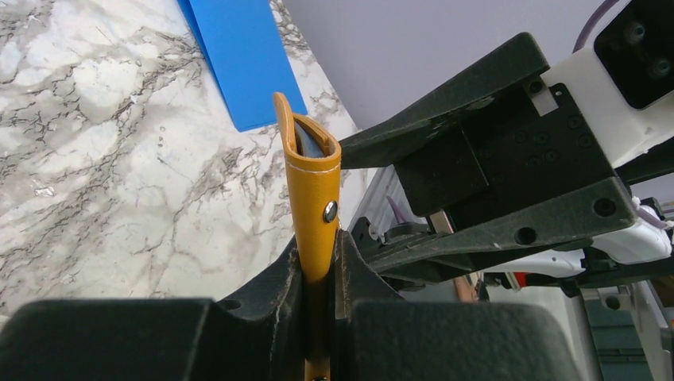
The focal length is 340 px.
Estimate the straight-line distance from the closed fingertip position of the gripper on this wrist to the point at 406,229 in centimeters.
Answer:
33.2

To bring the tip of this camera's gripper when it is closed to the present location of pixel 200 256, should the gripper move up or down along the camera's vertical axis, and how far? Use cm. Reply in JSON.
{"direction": "down", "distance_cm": 4.4}

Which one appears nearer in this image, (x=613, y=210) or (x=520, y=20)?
(x=613, y=210)

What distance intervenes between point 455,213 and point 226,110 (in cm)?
33.3

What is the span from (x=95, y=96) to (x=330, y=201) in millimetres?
319

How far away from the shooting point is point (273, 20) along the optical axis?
21.06 inches

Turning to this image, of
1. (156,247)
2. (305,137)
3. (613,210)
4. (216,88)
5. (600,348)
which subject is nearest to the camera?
(305,137)

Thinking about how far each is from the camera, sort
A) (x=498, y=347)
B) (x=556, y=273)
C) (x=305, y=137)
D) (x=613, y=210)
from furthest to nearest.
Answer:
(x=556, y=273)
(x=613, y=210)
(x=305, y=137)
(x=498, y=347)

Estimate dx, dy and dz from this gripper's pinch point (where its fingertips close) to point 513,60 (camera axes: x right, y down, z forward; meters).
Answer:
(0.090, -0.083, 0.015)

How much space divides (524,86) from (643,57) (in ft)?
0.15

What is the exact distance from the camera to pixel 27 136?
0.26 metres

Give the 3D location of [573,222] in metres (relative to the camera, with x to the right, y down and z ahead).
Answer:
(0.100, 0.012, 0.146)

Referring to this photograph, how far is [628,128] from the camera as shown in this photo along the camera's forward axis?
0.520 ft

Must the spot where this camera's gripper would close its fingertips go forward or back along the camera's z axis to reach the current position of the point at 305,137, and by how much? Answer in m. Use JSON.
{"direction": "back", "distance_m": 0.047}

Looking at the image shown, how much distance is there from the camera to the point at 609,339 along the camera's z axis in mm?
2079

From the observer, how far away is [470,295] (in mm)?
872

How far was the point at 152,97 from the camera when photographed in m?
0.35

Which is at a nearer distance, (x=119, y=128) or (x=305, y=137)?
(x=305, y=137)

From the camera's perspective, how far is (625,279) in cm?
42.6

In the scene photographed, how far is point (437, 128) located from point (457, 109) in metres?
0.02

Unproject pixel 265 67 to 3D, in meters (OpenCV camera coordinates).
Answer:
(-0.109, -0.185, 0.499)

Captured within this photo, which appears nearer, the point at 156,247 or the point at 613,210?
the point at 613,210

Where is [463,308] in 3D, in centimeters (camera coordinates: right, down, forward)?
(1.2, 1.1, 3.3)

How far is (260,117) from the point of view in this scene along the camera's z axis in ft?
1.54

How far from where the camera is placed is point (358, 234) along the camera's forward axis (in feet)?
1.91

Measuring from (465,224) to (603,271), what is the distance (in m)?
0.38

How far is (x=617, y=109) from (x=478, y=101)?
0.207 ft
